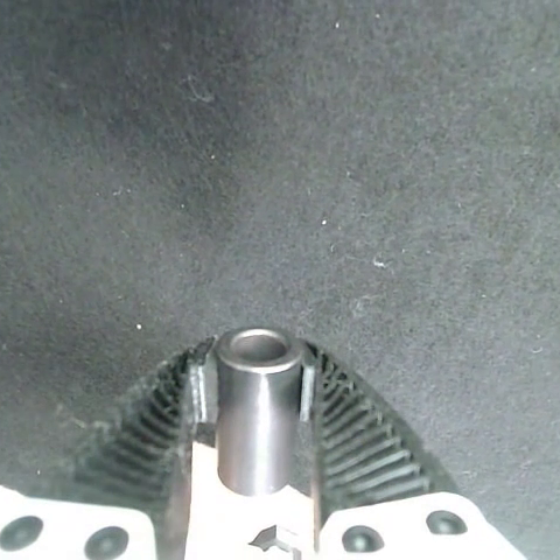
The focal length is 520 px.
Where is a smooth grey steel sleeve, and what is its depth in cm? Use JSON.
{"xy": [273, 378], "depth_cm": 11.7}
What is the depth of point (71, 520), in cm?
7.3
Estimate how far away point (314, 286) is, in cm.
17.6
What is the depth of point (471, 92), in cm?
15.3
